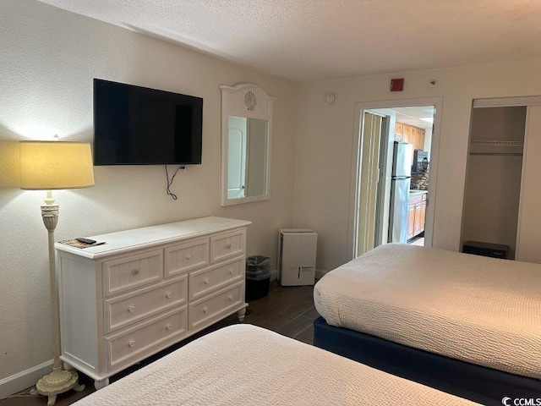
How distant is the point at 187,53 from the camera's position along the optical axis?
3.25 m

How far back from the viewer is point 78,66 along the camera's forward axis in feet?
8.20

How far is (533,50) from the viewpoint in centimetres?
309

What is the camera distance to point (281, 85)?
4.38 metres

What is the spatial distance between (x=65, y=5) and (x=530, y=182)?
3818 mm

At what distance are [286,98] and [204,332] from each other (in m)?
2.72

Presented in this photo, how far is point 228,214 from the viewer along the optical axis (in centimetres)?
384

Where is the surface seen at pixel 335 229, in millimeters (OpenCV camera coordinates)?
(753, 310, 4535)

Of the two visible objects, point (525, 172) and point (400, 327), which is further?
point (525, 172)

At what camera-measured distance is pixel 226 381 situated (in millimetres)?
1320

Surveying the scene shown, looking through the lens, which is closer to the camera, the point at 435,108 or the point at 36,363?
the point at 36,363

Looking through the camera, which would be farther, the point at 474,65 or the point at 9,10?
the point at 474,65

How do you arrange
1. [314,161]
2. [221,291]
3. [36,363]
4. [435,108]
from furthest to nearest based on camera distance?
[314,161] > [435,108] > [221,291] > [36,363]

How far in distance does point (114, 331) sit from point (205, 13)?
2.03m

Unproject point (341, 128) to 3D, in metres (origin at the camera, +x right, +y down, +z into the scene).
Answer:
(0.81, -0.84, 4.39)

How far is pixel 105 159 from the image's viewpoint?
8.56 ft

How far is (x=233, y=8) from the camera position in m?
2.35

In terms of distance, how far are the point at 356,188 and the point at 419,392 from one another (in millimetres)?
3206

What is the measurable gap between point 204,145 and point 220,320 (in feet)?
4.96

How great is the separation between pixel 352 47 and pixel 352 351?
2285mm

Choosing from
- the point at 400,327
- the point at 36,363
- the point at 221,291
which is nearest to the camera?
the point at 400,327

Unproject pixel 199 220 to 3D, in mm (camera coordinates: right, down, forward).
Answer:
(-617, 150, 3365)

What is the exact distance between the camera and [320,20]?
2.52 m
